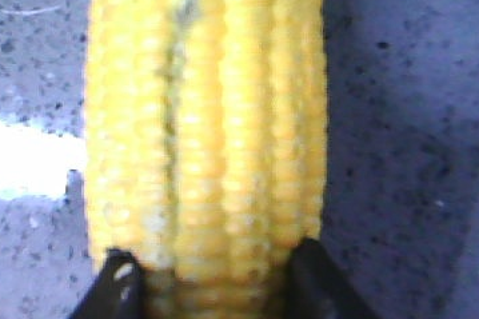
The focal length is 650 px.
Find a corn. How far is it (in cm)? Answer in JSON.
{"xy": [207, 48], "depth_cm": 10.6}
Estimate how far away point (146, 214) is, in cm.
10.7
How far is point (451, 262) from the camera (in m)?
0.164
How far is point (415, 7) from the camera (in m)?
0.160
